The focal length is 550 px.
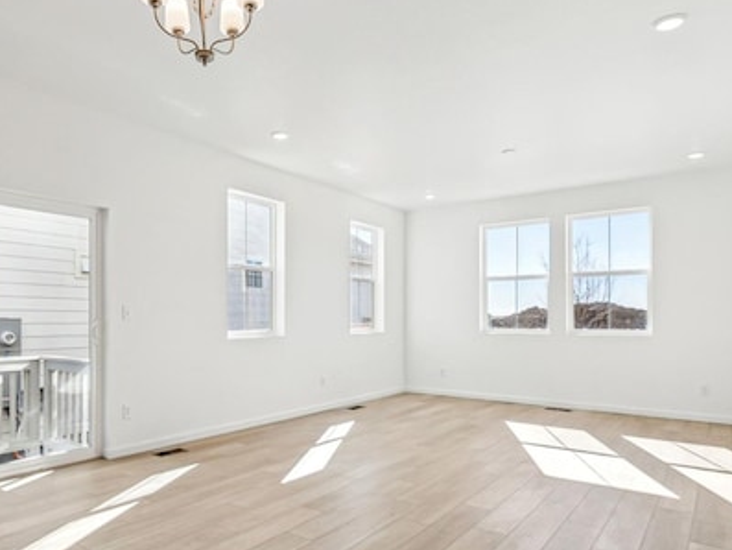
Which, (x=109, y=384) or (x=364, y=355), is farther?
(x=364, y=355)

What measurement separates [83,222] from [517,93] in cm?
337

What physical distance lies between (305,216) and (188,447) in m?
2.95

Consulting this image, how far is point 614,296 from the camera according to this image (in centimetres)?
705

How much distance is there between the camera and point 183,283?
4.71m

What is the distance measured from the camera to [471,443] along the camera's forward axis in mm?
4966

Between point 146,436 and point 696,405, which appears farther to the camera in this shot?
point 696,405

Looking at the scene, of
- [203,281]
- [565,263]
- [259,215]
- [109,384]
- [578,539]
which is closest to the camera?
[578,539]

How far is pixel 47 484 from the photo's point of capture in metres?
3.30

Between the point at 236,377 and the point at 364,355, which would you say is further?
the point at 364,355

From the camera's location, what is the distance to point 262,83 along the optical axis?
378 centimetres

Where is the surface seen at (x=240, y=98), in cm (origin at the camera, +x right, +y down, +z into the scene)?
(-94, -128, 400)

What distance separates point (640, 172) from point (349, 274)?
3.37 m

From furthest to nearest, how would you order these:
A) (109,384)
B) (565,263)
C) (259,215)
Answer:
(565,263) > (259,215) > (109,384)

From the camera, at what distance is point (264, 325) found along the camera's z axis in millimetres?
5774

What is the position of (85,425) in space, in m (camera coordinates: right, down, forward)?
(-2.23, 1.20, 4.00)

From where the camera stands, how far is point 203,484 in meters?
3.47

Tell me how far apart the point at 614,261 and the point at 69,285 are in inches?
238

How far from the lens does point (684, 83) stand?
4.23 meters

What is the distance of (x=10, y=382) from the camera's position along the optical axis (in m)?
3.50

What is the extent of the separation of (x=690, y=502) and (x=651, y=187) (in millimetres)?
4213

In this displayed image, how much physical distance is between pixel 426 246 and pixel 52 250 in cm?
545

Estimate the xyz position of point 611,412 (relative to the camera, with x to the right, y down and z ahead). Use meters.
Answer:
(2.78, 1.63, 6.83)
